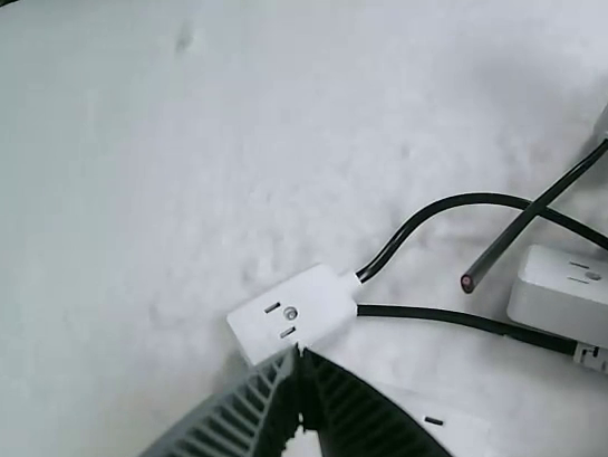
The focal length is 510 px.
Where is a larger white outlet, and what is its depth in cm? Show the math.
Position in the image: (592, 297)
Opposite edges: (579, 341), (602, 262)
Apparent span = √((602 - 579)² + (341 - 262)²) = 82 px
Real span ≈ 2.8 cm
Distance from the camera = focal length × real span / apparent span = 510 × 2.8 / 82 = 17.4 cm
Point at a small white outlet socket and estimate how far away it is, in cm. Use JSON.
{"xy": [293, 313], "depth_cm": 18.4}
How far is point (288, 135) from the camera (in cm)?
23.7
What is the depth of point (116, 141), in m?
0.262
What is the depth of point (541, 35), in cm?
22.3
